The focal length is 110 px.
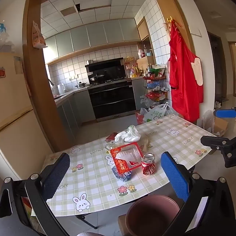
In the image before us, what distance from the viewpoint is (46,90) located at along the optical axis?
36.25 inches

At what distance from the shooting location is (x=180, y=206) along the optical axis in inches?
22.83

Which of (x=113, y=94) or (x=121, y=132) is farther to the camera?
(x=113, y=94)

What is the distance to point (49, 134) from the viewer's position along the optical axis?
90.2 centimetres

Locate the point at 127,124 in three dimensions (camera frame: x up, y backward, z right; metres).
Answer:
(-0.117, -2.123, 0.173)

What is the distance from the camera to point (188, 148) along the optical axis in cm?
56.1

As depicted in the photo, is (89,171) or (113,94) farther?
(113,94)

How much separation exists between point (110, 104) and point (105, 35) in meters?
1.592

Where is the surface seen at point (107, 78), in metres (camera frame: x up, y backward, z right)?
(0.922, -2.523, -0.235)

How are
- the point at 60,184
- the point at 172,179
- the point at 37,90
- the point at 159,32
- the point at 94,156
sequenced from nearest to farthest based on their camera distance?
the point at 172,179 → the point at 60,184 → the point at 94,156 → the point at 37,90 → the point at 159,32

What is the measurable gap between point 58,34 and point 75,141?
238.6 cm

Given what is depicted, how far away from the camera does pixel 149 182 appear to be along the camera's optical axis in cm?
43.0

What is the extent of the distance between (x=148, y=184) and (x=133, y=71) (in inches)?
86.46

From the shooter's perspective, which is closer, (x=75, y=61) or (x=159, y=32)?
(x=159, y=32)

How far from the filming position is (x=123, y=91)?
229.2cm

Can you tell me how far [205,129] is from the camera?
1.009 metres

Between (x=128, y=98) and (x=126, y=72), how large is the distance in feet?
2.379

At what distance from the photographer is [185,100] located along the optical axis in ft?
3.038

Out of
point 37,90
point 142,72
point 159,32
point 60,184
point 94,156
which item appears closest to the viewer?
point 60,184

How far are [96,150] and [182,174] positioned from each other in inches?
28.57

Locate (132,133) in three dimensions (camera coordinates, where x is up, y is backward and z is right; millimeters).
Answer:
(-89, -622, 81)

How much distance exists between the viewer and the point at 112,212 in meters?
0.683

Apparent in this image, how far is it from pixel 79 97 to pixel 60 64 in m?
1.153
